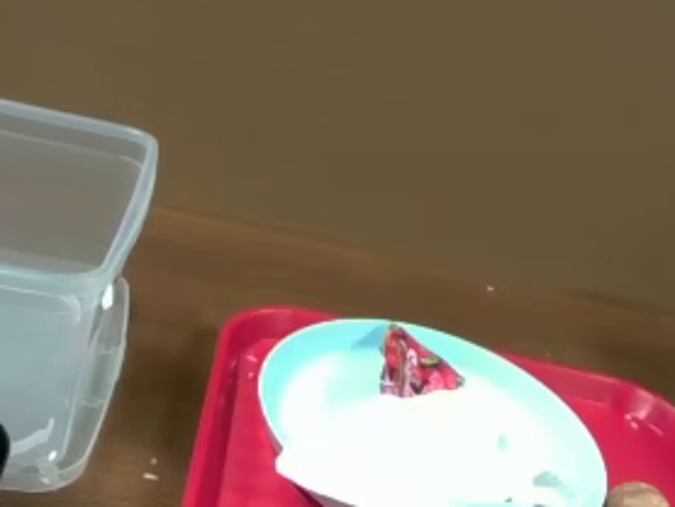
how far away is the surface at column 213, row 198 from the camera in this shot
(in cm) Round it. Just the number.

61

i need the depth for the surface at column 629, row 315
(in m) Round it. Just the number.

0.65

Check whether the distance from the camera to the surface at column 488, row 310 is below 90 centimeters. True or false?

true

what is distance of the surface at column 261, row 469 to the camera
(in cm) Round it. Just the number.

36

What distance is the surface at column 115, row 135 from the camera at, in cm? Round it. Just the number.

42

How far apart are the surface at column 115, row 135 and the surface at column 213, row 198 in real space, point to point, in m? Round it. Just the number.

0.19

